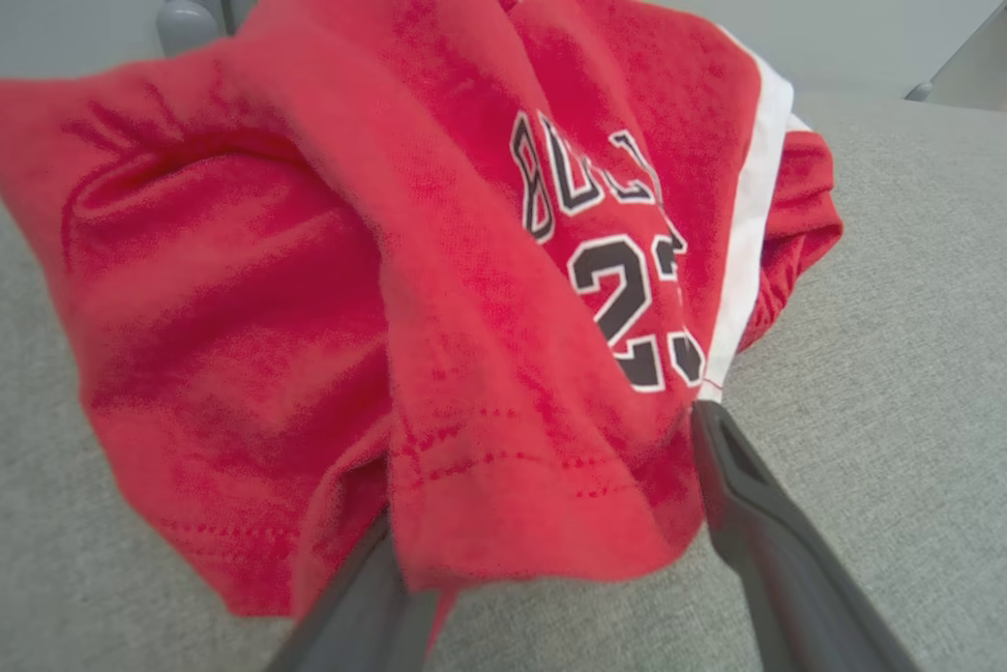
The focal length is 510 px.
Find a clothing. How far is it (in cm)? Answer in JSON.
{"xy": [428, 226], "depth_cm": 8.7}
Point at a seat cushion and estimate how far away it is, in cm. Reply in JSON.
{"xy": [980, 400], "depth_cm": 20.1}
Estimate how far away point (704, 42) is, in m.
0.14
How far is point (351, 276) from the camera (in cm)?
9.9
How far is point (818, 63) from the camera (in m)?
0.68
